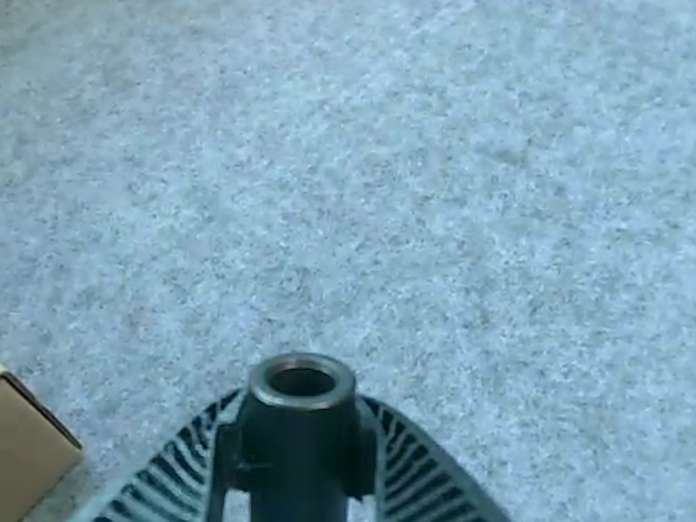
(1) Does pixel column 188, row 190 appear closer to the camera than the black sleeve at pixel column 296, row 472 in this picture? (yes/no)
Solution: no
